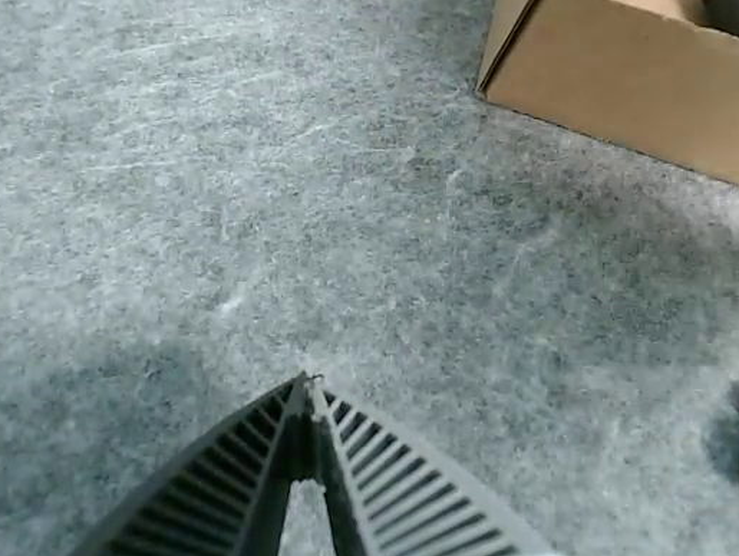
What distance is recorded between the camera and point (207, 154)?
0.579 feet

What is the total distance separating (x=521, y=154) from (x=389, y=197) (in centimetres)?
4.4

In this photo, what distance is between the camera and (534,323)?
6.88 inches

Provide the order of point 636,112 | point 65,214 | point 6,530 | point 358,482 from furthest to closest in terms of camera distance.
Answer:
point 636,112, point 65,214, point 6,530, point 358,482

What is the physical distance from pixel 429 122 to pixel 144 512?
140 mm

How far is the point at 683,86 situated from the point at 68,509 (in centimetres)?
18.3

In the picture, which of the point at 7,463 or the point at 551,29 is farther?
the point at 551,29

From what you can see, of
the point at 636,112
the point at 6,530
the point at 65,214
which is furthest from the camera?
the point at 636,112

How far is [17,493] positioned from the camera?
0.138 meters

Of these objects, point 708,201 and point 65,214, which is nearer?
point 65,214

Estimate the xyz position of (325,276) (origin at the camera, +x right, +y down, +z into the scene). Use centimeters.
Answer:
(-1.2, 0.0, 16.9)

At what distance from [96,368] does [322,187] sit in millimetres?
74

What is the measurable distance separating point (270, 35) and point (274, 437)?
0.132m

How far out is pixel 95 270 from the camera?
0.522 feet

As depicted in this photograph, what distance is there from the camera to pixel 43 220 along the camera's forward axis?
0.531 feet

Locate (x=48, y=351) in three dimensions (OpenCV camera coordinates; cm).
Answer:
(-7.5, 1.7, 15.0)

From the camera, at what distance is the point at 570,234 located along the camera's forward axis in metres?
0.187

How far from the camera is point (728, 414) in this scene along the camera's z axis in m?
0.175

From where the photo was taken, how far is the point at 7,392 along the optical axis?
5.71 inches

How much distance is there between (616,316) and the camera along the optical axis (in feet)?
0.590

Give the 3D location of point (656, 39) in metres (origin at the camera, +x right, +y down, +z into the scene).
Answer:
(0.070, -0.058, 0.163)

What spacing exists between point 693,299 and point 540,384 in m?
0.055

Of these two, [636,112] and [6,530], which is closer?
[6,530]
